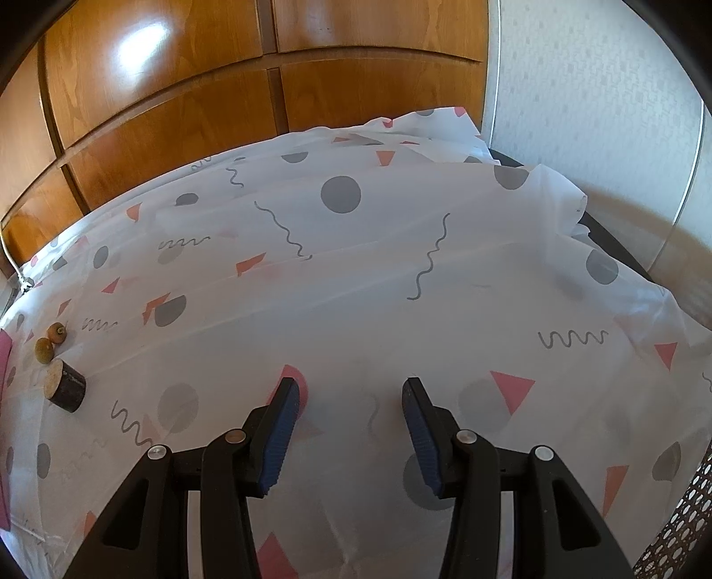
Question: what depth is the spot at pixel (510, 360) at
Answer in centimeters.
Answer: Roughly 13.3 cm.

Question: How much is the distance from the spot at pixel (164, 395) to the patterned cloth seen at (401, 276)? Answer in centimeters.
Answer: About 16.5 cm apart.

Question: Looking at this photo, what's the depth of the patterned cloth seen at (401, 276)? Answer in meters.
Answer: It's about 0.174 m away.

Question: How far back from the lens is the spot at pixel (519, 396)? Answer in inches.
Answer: 4.7 in or so.

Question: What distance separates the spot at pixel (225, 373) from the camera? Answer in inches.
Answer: About 5.4 in.

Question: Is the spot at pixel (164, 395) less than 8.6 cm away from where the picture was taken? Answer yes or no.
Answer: No.

